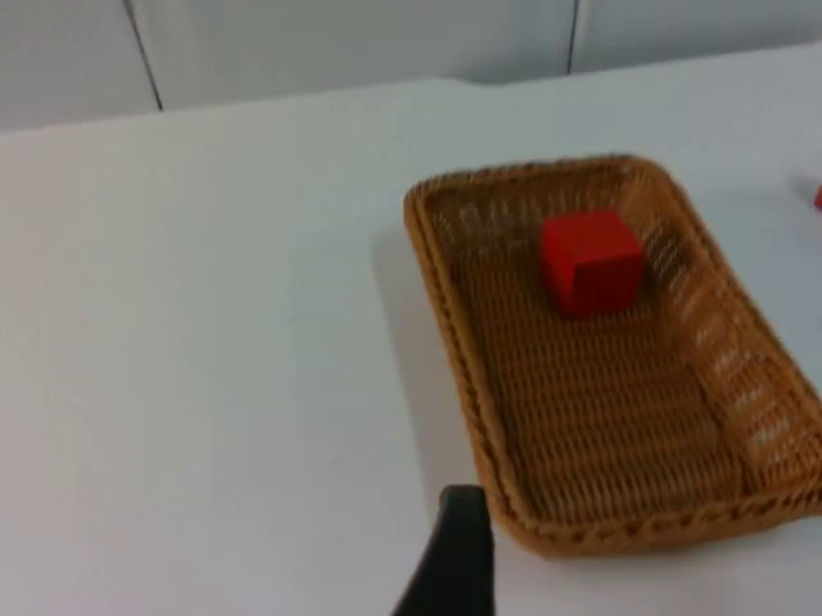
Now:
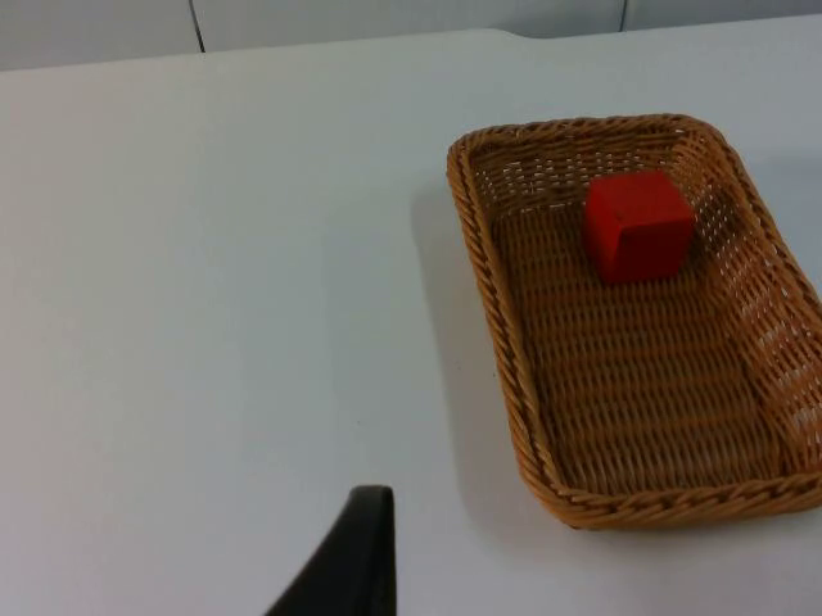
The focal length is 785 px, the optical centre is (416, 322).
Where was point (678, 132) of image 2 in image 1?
[626, 171]
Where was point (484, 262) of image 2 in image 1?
[444, 303]
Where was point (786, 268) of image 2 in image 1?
[736, 297]
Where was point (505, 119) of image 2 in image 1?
[459, 165]
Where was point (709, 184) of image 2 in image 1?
[657, 219]
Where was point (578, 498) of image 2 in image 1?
[545, 530]
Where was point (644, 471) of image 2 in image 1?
[610, 499]
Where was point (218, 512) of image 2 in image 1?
[189, 566]
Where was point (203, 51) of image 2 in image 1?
[161, 110]
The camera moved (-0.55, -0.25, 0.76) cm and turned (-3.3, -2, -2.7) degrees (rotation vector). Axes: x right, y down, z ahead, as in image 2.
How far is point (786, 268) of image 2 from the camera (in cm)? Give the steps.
Match in image 1: (736, 297)
Lens distortion: small
With the camera's turn undone = (736, 297) rotated by (3.3, 2, 2.7) degrees = (771, 267)
Parallax in x = 771 − 786 = -15 px
Pixels from centre = 771 − 416 = 355 px
Depth = (focal length × move right − pixels from centre × move ahead) / parallax = (785 × (-0.55) − 355 × 0.76) / (-15) = (-431.75 − 269.8) / (-15) = -701.55 / (-15) = 46.8 cm
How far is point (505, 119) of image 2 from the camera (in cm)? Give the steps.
Match in image 1: (459, 165)
Lens distortion: small
With the camera's turn undone = (459, 165) rotated by (3.3, 2, 2.7) degrees = (496, 120)
Parallax in x = 496 − 505 = -9 px, too small to triangulate
Depth ≈ 65.7 cm
